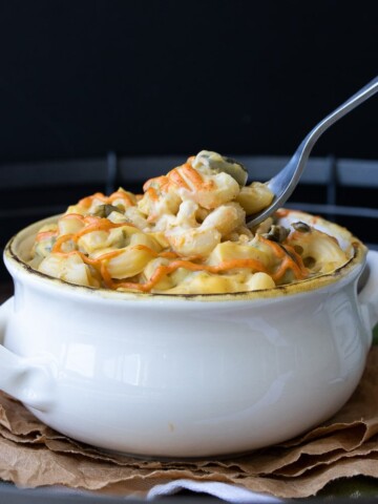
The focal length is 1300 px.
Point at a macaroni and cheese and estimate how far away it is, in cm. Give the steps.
Location: (185, 236)
Edge pixels: (37, 239), (330, 236)
Apparent size = √((330 - 37)² + (239 - 236)²) = 293 px
Real size ≈ 9.8 cm
Depth = focal length · real size / apparent size = 1300 · 9.8 / 293 = 43.5 cm
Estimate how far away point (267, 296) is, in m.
0.395
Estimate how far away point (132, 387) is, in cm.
39.9
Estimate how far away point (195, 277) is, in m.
0.413
